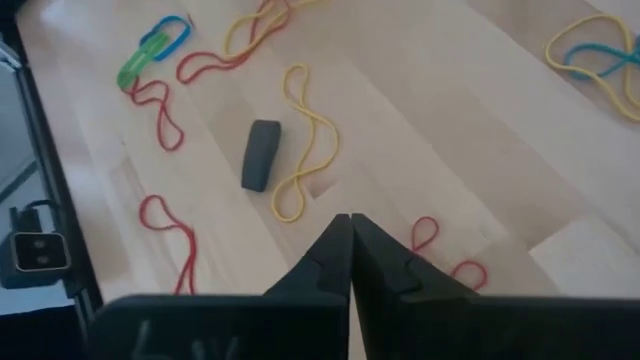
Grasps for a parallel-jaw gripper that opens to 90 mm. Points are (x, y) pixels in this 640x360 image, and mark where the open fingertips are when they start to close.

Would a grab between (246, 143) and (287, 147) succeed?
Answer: Yes

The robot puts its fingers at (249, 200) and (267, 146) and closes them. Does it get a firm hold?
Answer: No

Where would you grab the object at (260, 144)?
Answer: [[236, 149], [293, 162]]

